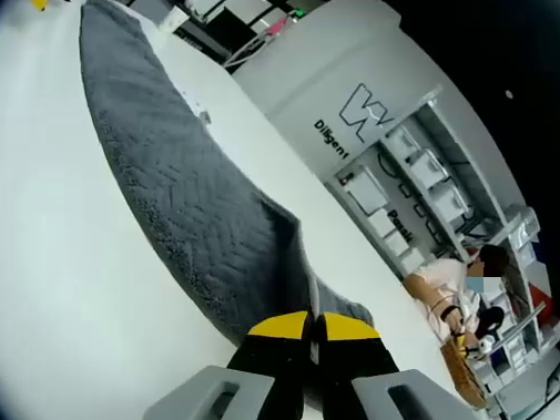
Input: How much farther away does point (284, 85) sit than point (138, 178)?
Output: about 7.2ft
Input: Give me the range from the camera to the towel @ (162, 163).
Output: about 0.6ft
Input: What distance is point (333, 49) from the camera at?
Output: about 7.0ft
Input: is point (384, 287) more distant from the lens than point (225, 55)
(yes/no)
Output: no
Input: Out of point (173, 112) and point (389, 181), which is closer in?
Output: point (173, 112)
